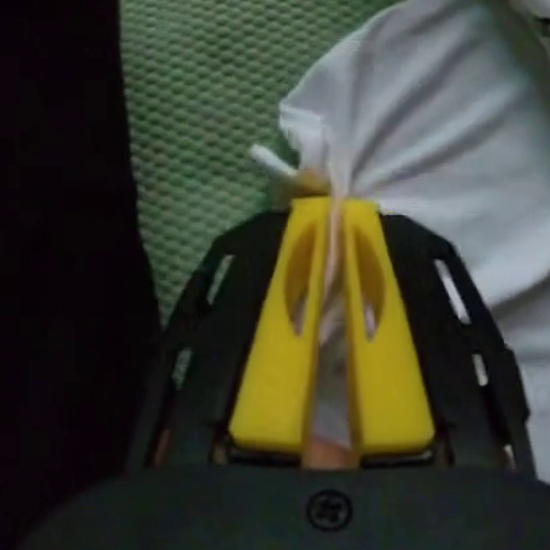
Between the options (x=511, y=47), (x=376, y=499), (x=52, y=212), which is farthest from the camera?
(x=511, y=47)

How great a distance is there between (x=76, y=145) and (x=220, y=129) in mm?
72

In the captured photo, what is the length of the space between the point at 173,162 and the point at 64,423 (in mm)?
130

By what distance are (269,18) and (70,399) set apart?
20.8 centimetres

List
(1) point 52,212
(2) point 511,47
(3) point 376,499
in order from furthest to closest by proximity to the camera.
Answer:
(2) point 511,47, (1) point 52,212, (3) point 376,499

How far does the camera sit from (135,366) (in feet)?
0.532

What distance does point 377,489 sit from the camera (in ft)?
0.170

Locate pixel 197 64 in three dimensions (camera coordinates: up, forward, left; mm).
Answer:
(109, 180, 44)

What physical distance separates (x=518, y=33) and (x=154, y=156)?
0.223 m

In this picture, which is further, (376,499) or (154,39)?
(154,39)

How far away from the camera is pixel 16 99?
12.5 cm

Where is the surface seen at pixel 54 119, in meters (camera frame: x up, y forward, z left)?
(0.058, 0.132, 0.091)

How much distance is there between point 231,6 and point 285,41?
0.040m

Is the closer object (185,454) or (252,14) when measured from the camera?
(185,454)

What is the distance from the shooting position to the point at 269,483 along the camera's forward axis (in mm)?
55

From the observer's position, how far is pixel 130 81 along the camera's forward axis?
0.601 feet

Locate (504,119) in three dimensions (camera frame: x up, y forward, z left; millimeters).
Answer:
(83, 170, -124)

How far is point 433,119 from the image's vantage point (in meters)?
0.173

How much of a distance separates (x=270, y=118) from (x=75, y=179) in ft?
0.318

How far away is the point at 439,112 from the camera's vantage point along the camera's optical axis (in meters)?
0.173

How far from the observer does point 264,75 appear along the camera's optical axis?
17.9 cm

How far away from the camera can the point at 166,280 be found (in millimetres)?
186

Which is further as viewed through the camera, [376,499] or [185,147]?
[185,147]
